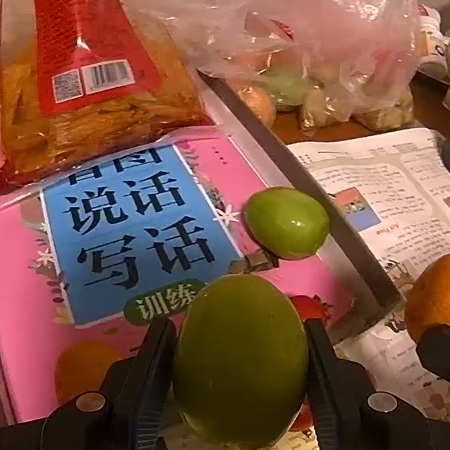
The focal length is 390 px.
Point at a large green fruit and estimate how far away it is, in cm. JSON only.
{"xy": [241, 361], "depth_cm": 9.3}
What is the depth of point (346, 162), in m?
0.34
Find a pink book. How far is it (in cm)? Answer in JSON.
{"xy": [123, 238], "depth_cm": 24.2}
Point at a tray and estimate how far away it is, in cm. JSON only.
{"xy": [359, 267], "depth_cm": 23.6}
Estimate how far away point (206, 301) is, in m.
0.10
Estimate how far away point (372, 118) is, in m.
0.38
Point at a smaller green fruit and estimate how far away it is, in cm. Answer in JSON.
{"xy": [287, 223], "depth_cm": 23.1}
